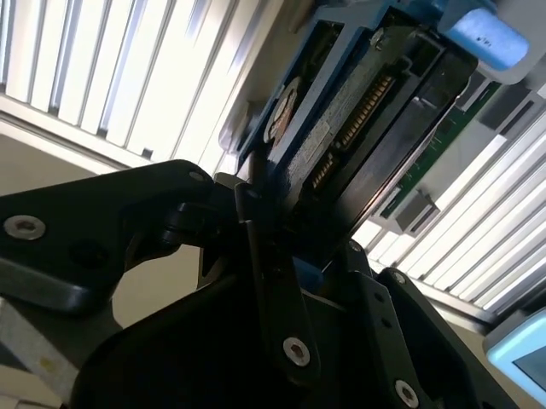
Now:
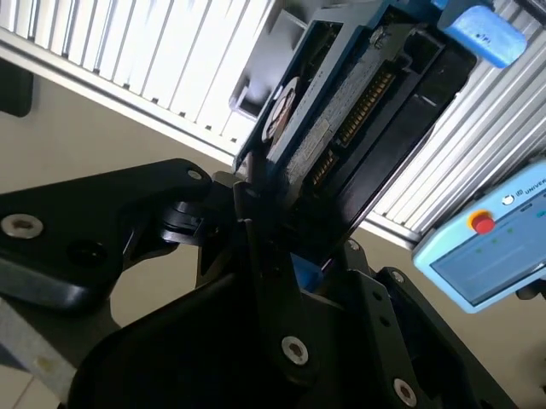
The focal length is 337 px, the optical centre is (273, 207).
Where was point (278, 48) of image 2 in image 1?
hidden
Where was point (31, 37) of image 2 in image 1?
out of view
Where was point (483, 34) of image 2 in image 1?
moved
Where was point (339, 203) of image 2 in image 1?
moved
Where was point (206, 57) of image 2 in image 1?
[181, 65]
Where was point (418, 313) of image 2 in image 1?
on the gripper
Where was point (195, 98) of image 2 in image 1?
[166, 130]
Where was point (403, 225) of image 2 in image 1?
[471, 303]
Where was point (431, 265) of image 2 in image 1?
[513, 362]
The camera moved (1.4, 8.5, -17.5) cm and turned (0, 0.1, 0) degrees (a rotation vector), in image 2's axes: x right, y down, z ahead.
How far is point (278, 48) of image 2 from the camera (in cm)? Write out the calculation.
Match in image 1: hidden, so can't triangulate
Depth by eye ~ 42.1 cm
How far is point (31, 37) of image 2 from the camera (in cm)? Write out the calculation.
Match in image 1: out of view, so can't triangulate
Depth by eye ~ 42.4 cm
